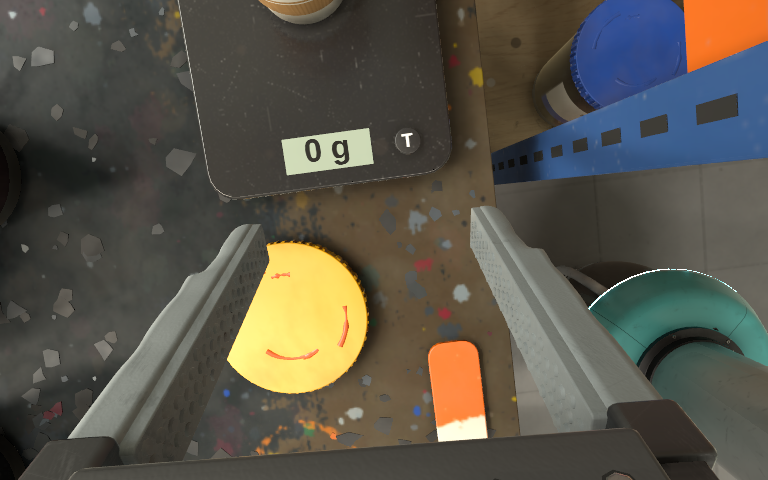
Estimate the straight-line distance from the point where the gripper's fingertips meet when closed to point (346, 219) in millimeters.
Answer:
145

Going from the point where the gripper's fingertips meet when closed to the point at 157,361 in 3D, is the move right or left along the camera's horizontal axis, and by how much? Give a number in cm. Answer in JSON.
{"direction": "left", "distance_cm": 4.4}

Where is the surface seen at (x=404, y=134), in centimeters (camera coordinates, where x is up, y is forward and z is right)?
(7.1, 28.4, 1.4)

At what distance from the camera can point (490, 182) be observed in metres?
0.308

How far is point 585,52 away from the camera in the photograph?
396 millimetres

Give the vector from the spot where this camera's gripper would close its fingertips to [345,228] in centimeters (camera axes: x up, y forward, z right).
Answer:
(0.6, 14.3, -2.2)

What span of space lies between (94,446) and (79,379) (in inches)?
12.63

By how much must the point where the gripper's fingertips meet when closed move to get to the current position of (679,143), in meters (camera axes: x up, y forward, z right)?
(0.040, 0.016, 0.135)

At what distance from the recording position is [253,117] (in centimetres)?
28.6

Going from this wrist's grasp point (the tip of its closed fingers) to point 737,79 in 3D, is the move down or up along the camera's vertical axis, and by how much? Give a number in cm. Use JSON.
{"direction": "up", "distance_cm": 5.5}

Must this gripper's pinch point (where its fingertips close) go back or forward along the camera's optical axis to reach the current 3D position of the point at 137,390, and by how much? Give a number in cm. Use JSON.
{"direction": "back", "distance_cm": 8.1}

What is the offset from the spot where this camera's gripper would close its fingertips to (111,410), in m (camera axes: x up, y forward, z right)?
(-0.035, -0.086, -0.047)

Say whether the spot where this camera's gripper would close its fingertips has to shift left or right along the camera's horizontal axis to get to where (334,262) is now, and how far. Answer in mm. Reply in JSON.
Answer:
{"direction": "left", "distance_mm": 29}

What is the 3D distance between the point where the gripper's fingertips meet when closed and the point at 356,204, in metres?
0.144

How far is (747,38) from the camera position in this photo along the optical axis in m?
0.147

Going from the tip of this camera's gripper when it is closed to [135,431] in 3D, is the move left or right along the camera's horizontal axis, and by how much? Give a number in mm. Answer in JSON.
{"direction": "left", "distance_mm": 40}

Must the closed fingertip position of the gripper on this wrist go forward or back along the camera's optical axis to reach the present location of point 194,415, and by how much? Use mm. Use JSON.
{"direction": "back", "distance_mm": 70}

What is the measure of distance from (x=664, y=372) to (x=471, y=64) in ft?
2.086

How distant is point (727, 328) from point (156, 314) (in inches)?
33.44

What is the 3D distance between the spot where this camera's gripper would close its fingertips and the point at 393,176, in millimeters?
129
